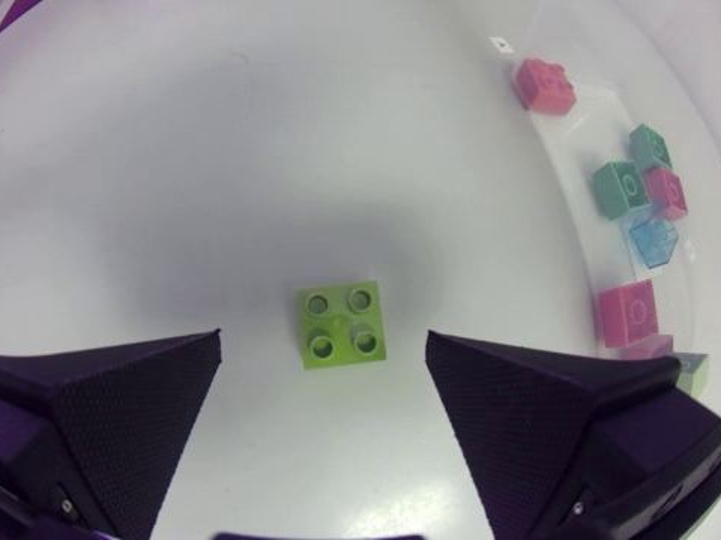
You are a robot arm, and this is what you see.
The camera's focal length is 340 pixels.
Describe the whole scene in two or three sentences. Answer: A light green toy brick with four round studs sits on a white surface between two dark gripper fingers. Along the right side there are more small blocks in pink, green and translucent blue. The surface is otherwise mostly bare.
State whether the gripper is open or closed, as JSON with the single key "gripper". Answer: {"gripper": "open"}
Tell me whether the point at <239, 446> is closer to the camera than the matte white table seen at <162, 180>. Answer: yes
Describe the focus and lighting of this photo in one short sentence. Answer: The image is slightly soft and hazy, with a bright glare near the bottom of the white surface.
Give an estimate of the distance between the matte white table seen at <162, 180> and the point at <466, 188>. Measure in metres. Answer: It comes to 0.158 m.
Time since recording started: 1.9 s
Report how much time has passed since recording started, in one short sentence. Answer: 1.9 s have passed since recording started.
